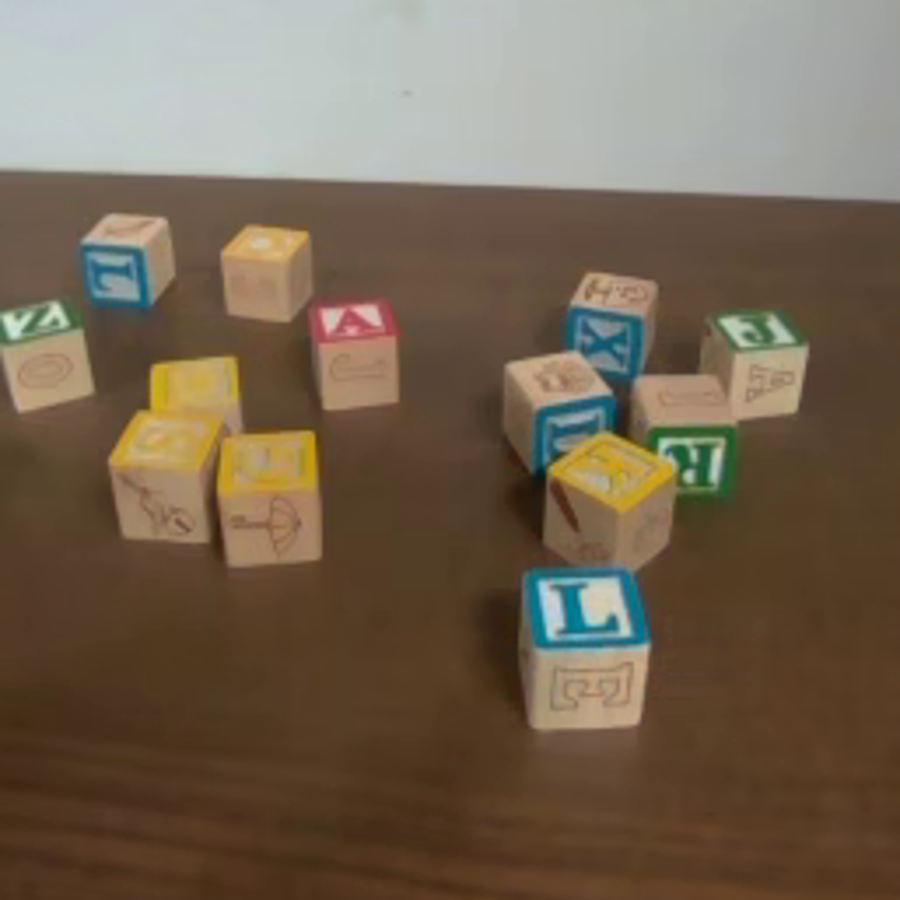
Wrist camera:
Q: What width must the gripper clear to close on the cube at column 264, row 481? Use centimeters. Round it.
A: 3 centimeters
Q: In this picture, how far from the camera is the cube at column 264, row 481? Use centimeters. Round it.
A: 35 centimeters
